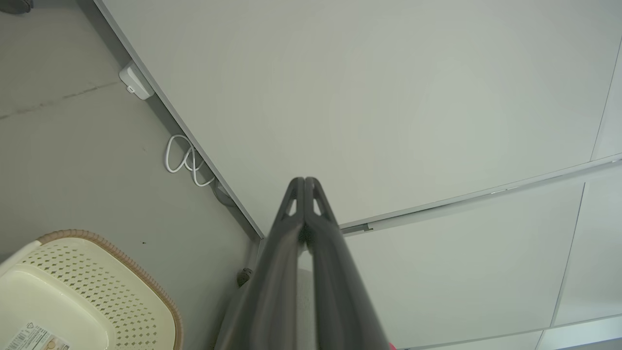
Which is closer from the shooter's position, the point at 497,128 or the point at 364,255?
the point at 497,128

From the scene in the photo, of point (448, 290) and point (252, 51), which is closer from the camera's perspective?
point (252, 51)

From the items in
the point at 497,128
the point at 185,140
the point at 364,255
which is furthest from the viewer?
the point at 364,255

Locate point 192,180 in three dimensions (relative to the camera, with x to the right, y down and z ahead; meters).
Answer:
(-0.399, 0.041, 0.790)

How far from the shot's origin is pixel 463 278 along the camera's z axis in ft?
3.528

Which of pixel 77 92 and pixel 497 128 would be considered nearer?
pixel 77 92

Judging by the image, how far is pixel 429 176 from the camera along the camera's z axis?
0.795 meters

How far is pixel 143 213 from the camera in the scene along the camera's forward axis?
0.589m

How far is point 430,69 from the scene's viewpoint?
0.617m

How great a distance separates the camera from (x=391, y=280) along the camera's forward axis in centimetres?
110.9

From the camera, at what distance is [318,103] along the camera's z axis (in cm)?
67.6

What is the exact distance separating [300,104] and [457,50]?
1.407 feet

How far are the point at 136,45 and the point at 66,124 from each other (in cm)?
26.8

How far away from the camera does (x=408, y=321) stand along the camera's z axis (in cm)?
130.2

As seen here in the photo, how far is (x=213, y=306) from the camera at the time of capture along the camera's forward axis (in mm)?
712

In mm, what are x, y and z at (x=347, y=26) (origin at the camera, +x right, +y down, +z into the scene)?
(88, -345, 571)

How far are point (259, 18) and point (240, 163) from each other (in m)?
0.429

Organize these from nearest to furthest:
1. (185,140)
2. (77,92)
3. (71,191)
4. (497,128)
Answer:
(71,191)
(77,92)
(497,128)
(185,140)

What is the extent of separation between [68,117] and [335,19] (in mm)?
634

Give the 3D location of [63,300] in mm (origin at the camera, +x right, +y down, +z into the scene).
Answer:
(-426, 228, 378)

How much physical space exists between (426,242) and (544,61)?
70.3 centimetres

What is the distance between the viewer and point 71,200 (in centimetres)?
44.7

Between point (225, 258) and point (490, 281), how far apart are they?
118.4cm
